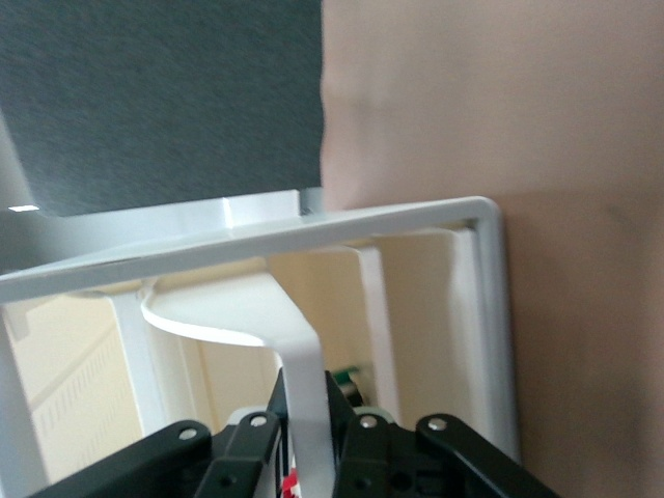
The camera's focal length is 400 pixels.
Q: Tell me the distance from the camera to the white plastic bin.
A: About 12.2 inches
